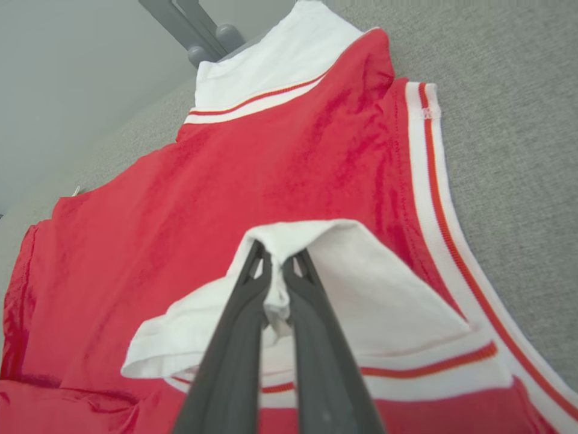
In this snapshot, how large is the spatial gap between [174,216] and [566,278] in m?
0.220

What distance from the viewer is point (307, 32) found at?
0.234 m

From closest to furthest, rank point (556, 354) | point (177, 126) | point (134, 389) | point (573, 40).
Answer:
point (556, 354), point (573, 40), point (134, 389), point (177, 126)

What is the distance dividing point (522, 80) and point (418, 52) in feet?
0.189

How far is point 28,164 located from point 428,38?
979mm

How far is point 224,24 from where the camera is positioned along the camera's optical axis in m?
0.524

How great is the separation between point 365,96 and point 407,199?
0.212 ft

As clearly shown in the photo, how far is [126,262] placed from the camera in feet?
0.746

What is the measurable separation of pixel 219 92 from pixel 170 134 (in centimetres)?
6.1

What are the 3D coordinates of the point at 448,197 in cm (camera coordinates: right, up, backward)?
(7.6, 0.9, -14.7)

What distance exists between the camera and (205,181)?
218 mm

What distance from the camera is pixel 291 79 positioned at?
218 mm

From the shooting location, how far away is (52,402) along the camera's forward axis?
7.49 inches

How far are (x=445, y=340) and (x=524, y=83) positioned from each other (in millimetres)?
131

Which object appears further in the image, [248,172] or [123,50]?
[123,50]

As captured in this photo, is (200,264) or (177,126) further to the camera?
(177,126)

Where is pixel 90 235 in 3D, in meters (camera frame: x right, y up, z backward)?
(-0.186, -0.018, -0.262)

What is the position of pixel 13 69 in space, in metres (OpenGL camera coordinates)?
(-0.528, 0.284, -0.512)

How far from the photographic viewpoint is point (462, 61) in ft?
0.555

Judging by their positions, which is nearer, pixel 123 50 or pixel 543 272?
pixel 543 272

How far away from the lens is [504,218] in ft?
0.448

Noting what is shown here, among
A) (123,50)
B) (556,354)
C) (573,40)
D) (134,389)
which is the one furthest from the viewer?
(123,50)

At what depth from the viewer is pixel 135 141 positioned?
291 millimetres
